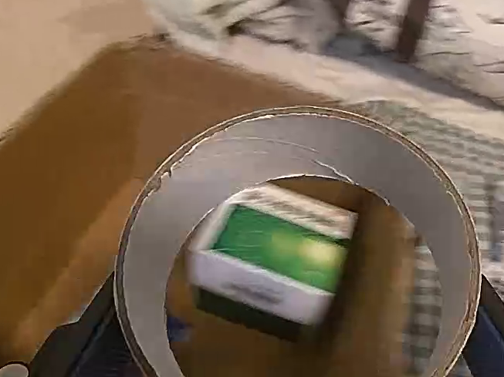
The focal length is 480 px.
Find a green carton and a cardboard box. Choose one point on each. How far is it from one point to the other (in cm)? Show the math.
Green carton: pixel (273, 269), depth ≈ 28.9 cm
Cardboard box: pixel (22, 213), depth ≈ 26.2 cm
Offset in the image plane ≈ 16.1 cm
Depth offset = 28.9 - 26.2 = 2.7 cm
Straight-line distance = sqrt(offset in the image plane^2 + depth offset^2) = sqrt(16.1^2 + 2.7^2) = 16.3 cm
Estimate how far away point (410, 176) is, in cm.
11.6
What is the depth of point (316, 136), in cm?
12.2
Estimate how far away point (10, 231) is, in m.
0.25
